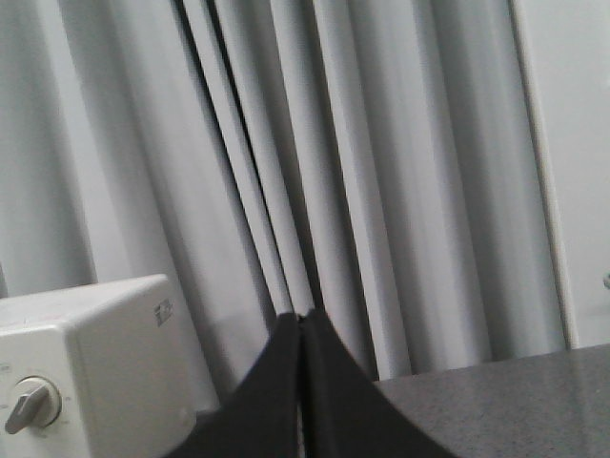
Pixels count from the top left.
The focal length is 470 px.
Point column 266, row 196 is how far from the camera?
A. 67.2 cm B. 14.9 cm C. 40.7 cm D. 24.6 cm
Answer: A
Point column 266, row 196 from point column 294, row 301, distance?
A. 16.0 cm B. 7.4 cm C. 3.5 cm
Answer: A
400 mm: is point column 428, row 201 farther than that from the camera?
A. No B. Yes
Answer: B
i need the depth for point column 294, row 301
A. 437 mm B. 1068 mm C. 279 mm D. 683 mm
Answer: D
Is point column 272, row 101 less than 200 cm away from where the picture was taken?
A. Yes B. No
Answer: A
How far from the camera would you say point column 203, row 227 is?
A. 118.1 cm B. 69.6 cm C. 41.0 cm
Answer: B
